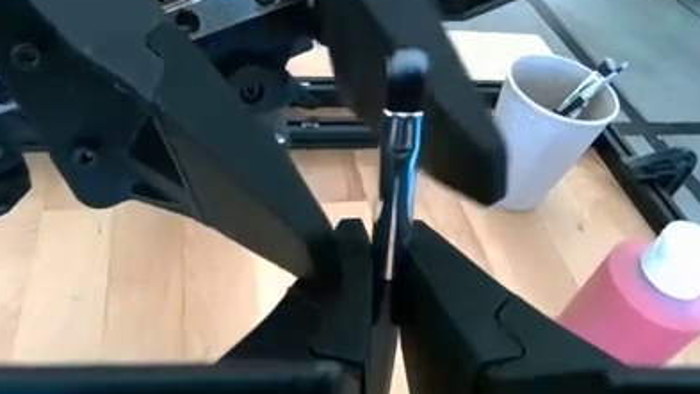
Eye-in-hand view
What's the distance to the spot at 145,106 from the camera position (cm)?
9.2 centimeters.
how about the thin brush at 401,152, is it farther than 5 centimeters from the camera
Yes.
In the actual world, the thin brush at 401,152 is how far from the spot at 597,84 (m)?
0.394 meters.
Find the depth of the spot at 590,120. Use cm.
43.2 centimeters.
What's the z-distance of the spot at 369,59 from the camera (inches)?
4.3 inches.
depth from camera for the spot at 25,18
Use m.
0.100 meters.
